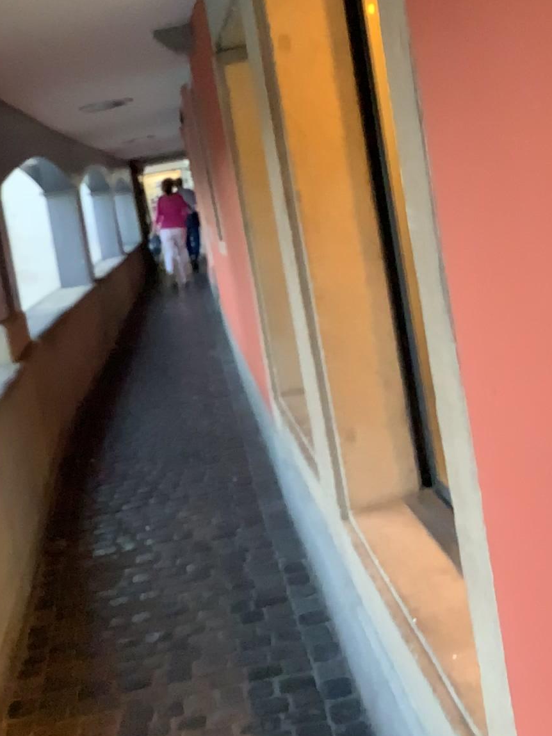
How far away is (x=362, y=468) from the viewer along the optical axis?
8.45ft

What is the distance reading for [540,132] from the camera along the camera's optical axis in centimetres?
79

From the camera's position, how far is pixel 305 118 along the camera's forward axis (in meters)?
2.42

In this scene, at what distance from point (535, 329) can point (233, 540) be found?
11.0 feet

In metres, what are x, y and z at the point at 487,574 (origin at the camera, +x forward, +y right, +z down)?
(1.23, 0.25, 0.24)

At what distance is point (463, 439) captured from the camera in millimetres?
1234

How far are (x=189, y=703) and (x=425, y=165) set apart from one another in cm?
211

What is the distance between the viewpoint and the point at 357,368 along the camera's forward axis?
2546 mm

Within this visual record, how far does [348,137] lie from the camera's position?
2459mm

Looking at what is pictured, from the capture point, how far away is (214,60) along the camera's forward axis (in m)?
3.99

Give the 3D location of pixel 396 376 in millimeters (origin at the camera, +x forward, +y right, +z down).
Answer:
(2570, 298, 22)

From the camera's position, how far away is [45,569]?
4.07 meters

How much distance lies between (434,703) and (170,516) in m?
2.84

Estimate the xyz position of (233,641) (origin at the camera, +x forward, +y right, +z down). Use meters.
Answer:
(3.20, -0.13, 0.84)

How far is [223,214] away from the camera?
4.29m
